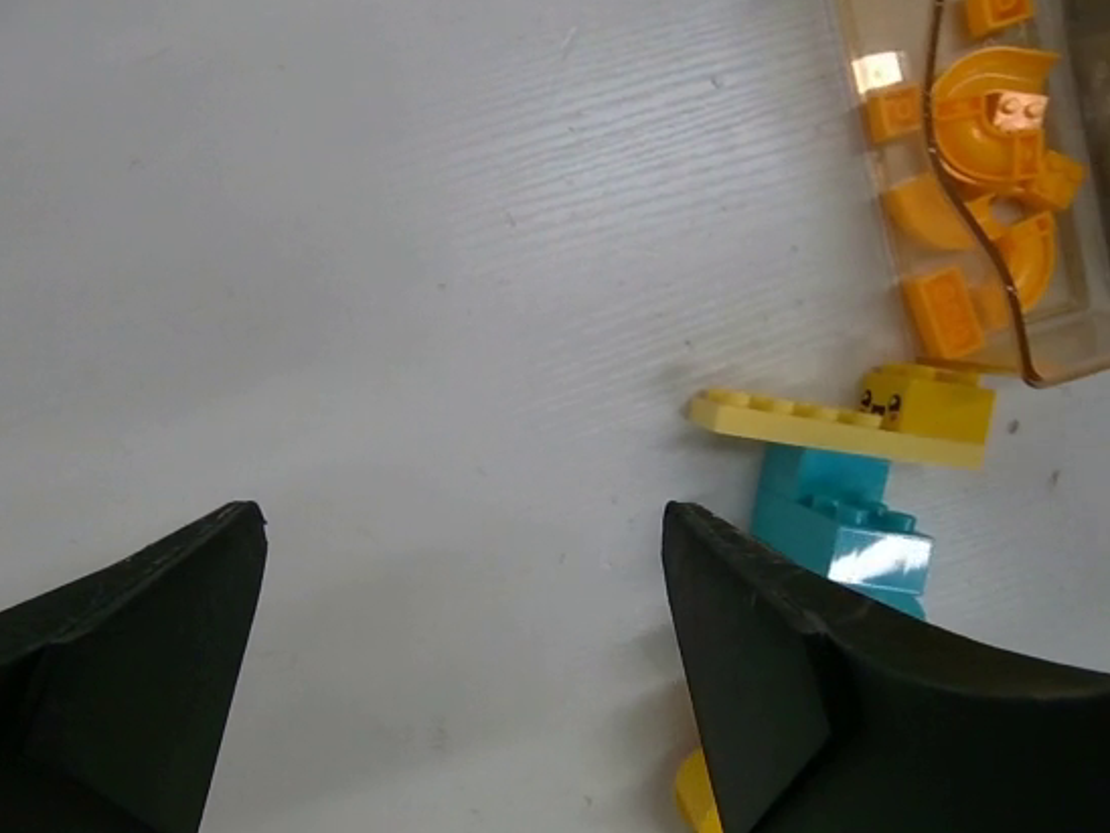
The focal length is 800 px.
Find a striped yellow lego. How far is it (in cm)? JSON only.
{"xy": [728, 412], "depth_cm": 26.5}
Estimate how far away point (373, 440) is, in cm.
29.1
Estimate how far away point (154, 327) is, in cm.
28.3
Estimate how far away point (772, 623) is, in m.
0.090
